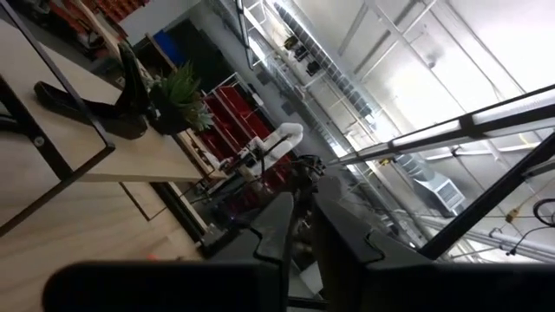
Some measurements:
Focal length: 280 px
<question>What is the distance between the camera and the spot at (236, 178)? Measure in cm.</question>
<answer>258.1 centimeters</answer>
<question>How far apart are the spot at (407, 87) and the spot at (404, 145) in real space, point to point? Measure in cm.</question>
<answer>95.2 centimeters</answer>
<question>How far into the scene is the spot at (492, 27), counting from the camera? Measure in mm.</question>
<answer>2174 millimeters</answer>
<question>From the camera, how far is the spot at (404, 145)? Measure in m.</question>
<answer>2.723 meters</answer>
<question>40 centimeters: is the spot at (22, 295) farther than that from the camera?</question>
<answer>no</answer>
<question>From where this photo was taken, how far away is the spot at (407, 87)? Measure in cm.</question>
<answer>328.8 centimeters</answer>
